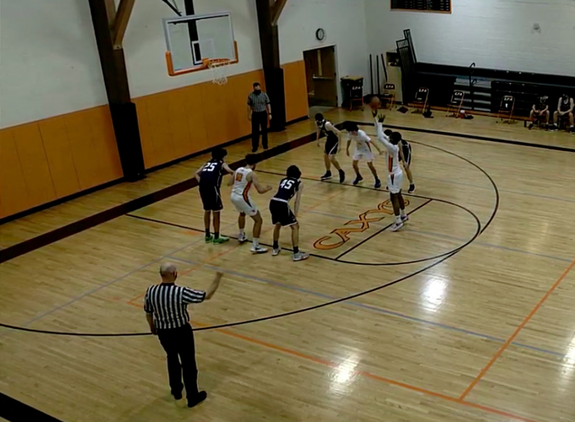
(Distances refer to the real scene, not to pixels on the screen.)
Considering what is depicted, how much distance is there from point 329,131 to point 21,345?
285 inches

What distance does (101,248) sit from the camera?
11.3 meters

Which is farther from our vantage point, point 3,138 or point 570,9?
point 570,9

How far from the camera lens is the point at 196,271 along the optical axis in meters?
10.1

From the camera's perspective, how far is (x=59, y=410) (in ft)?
22.9

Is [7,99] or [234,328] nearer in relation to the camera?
[234,328]

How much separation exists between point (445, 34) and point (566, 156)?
6589 mm

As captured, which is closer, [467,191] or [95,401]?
[95,401]

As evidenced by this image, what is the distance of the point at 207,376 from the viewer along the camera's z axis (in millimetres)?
7383

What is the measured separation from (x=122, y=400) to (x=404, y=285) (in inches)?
160

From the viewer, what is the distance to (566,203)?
11688 mm

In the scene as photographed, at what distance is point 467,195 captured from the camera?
12359mm

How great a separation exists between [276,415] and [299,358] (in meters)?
1.07

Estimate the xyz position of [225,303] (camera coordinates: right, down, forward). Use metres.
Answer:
(-0.84, 1.27, 9.02)

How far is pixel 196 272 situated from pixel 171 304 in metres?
3.81

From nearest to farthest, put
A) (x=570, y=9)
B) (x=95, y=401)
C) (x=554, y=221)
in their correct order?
(x=95, y=401) → (x=554, y=221) → (x=570, y=9)

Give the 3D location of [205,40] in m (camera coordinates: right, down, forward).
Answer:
(-1.96, -4.08, 15.79)

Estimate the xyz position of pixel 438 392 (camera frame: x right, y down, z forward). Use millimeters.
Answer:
(1545, 1855, 6746)

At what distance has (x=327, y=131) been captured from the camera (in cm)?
1325

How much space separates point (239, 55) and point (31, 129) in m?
6.20

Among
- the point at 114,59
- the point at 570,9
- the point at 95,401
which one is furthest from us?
the point at 570,9

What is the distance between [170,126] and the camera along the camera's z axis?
15820 mm

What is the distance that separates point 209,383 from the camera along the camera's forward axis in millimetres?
7246
